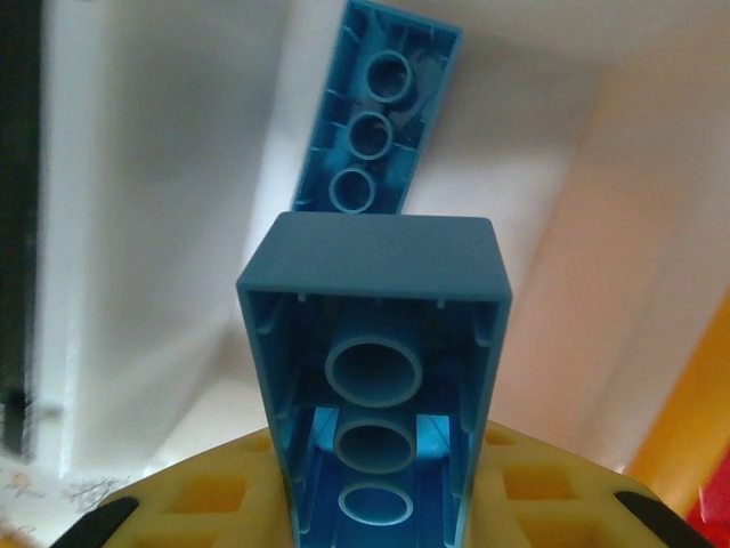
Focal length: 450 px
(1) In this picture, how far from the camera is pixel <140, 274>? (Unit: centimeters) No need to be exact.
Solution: 11 cm
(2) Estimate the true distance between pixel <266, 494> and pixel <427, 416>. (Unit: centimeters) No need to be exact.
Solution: 3 cm
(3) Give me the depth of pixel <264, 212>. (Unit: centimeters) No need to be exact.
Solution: 15 cm
